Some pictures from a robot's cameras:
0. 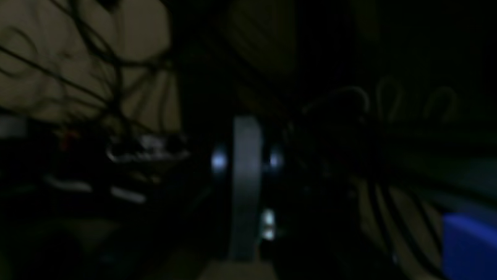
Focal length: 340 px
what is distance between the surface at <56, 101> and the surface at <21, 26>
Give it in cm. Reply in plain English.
I get 20.9 cm.
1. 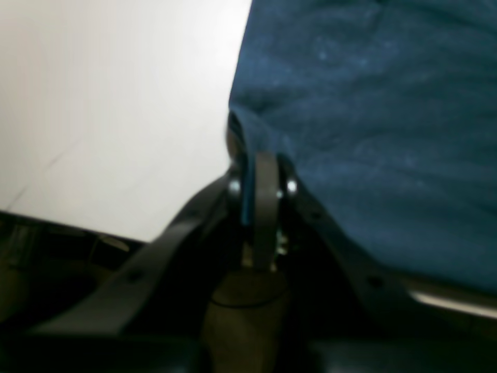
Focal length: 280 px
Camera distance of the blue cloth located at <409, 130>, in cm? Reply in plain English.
Depth: 16.4 cm.
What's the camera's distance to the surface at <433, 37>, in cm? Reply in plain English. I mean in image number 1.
Approximately 16.7 cm.
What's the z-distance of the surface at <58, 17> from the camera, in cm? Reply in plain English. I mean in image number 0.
85.6 cm, roughly.
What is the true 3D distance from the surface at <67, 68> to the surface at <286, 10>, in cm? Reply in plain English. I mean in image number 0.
Approximately 56.9 cm.
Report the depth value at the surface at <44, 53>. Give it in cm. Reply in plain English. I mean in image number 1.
Estimated at 15.9 cm.
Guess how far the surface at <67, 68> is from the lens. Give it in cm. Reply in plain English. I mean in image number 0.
The depth is 86.3 cm.
